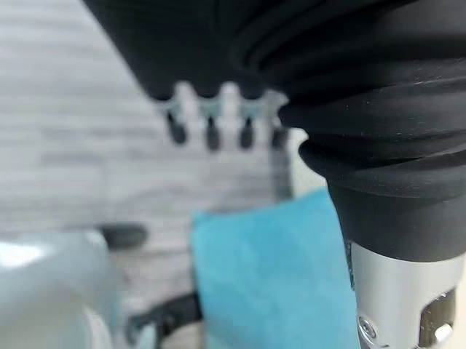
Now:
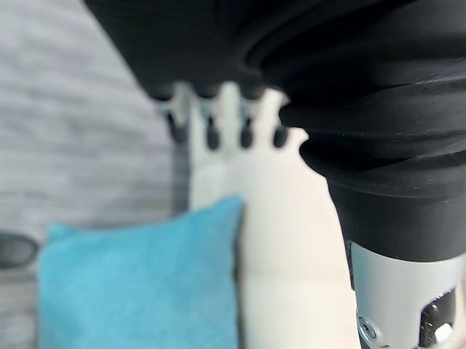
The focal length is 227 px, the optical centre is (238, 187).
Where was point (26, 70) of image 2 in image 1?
hidden
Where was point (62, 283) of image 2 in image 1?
[212, 253]
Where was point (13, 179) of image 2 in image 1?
[165, 180]
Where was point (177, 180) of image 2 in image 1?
[276, 170]
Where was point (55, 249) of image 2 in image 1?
[202, 228]
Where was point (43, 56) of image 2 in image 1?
hidden
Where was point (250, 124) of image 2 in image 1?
on the gripper
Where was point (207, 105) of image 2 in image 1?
on the gripper
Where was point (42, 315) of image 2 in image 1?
[201, 277]
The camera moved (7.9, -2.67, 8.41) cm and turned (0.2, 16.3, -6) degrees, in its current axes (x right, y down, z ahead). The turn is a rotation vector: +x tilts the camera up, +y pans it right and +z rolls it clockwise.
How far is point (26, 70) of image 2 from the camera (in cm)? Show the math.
Same point in image 1: hidden, so can't triangulate
Depth by eye ≈ 47.4 cm
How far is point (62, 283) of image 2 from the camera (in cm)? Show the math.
Same point in image 1: (212, 253)
Lens distortion: small
With the camera's turn undone = (212, 253) rotated by (-0.2, -16.3, 6) degrees = (135, 252)
Shift in x = 135 − 62 = 73 px
Pixels from centre = 135 − 238 = -103 px
Depth = (focal length × move right − pixels from centre × move ahead) ÷ shift = (227 × 7.9 − (-103) × 8.41) ÷ 73 = (1793.3 − (-866.23)) ÷ 73 = 2659.53 ÷ 73 = 36.4 cm
